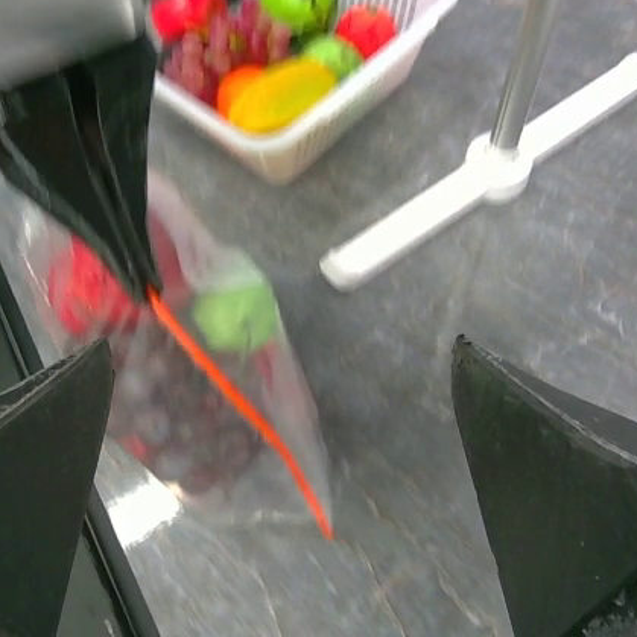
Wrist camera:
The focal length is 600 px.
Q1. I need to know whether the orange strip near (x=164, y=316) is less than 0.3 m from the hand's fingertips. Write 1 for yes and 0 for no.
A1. 1

